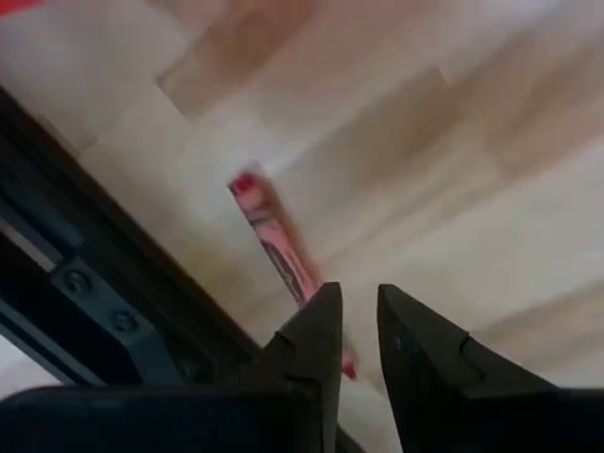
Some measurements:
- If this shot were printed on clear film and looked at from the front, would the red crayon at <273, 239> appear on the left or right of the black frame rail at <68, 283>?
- Right
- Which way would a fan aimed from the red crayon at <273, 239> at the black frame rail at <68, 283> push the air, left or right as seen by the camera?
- Left
